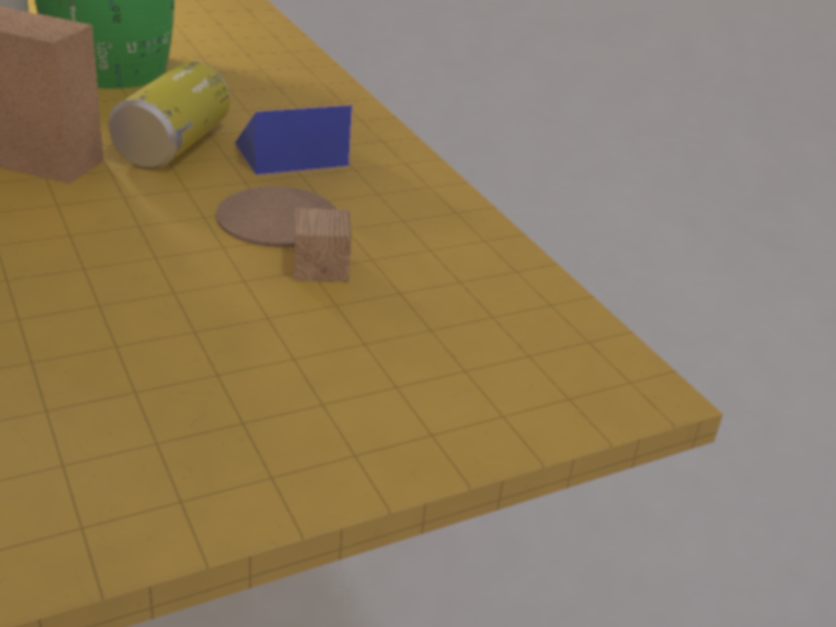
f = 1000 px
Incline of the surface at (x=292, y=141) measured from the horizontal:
90 deg
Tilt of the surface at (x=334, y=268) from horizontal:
90 deg
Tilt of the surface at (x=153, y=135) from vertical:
0 deg
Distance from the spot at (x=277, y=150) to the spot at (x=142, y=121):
120 mm
